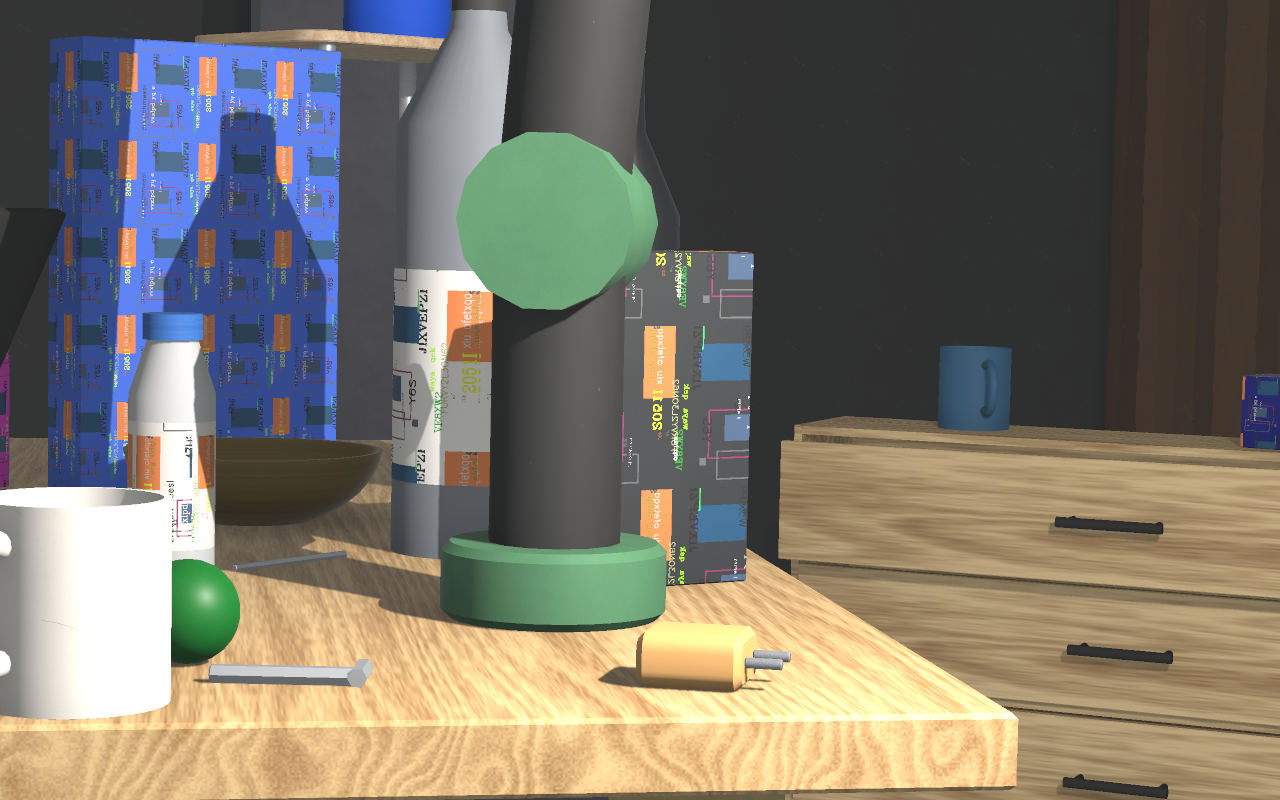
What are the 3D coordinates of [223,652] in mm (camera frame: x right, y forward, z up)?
(-175, 1104, -106)

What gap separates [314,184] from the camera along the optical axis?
1691 mm

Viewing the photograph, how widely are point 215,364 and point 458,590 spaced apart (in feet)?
1.692

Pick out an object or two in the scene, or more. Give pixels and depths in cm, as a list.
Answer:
- hex key (292, 674): 103.1 cm
- bottle (175, 429): 130.4 cm

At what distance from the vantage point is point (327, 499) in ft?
5.025

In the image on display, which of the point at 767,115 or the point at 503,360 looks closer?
the point at 503,360

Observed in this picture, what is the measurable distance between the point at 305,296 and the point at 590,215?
563mm

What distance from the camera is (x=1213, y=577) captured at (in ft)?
8.753

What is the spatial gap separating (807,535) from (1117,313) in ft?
8.066

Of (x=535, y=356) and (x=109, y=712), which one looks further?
(x=535, y=356)

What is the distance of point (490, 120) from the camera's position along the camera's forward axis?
4.576ft

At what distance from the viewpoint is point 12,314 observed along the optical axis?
1.591 metres

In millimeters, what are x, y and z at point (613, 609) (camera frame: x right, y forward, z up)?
(-12, 1179, -94)

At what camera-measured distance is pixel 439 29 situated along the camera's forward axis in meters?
1.845

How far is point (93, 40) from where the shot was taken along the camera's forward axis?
1.598m

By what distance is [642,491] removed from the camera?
4.313 feet

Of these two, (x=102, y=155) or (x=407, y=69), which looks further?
(x=407, y=69)

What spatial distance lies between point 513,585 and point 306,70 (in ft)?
1.999
